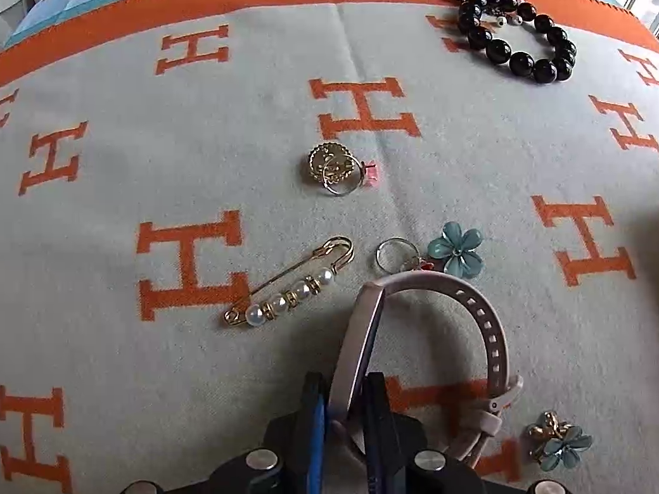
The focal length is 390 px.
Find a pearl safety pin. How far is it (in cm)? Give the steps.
Pixel: (256, 313)
Opposite edges: (235, 325), (353, 246)
Size in the image = √((353 - 235)² + (325 - 246)²) = 142 px
Physical size ≈ 5.2 cm
Distance = focal length · physical size / size in the image = 390 · 5.2 / 142 = 14.3 cm
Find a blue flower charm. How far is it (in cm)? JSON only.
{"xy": [457, 245], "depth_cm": 14.0}
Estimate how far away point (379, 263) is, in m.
0.14
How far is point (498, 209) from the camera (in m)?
0.15
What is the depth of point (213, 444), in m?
0.12
